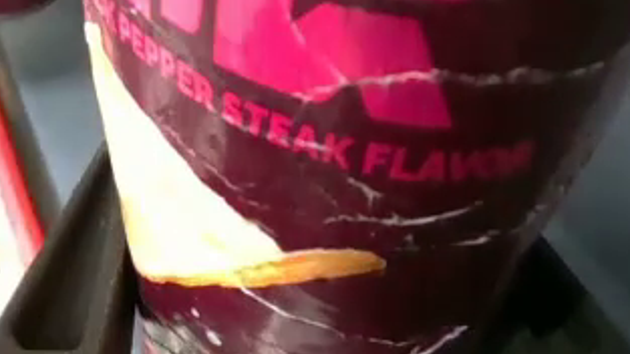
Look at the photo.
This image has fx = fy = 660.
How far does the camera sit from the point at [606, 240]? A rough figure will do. 21 cm
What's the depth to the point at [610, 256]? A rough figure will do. 21 cm
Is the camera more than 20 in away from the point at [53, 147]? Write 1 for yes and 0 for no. 0
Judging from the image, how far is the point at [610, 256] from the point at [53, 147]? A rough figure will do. 18 cm
